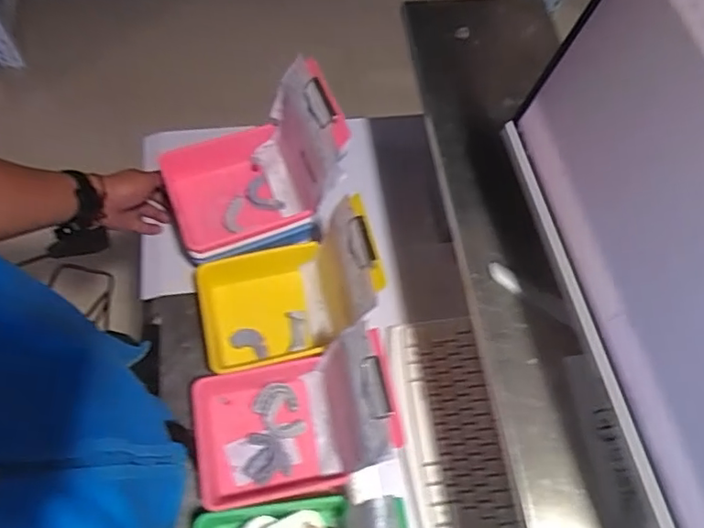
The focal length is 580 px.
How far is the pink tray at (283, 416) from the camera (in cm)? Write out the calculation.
Opposite edges: (194, 437), (354, 410)
True size: about 18.6 cm
Apparent size = sqrt((354 - 194)^2 + (437 - 410)^2) = 162 px
Distance = focal length * true size / apparent size = 580 * 18.6 / 162 = 66.6 cm
